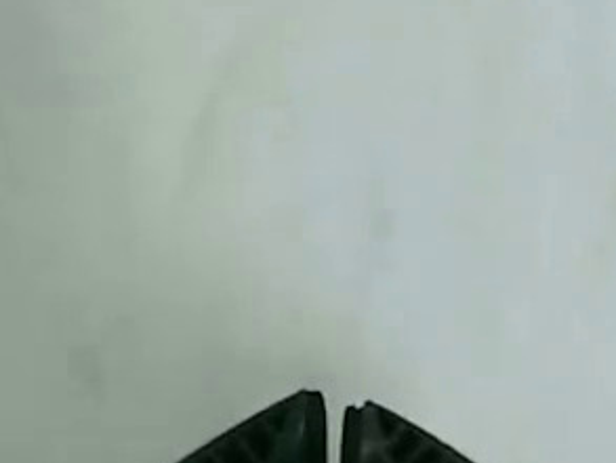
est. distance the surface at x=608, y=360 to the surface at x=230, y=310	2.2 inches
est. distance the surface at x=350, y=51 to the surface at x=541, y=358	2.2 inches
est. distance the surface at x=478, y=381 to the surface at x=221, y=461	1.7 inches
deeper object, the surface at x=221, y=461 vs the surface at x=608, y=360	the surface at x=608, y=360
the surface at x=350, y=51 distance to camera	5.9 inches
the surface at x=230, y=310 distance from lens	5.6 inches
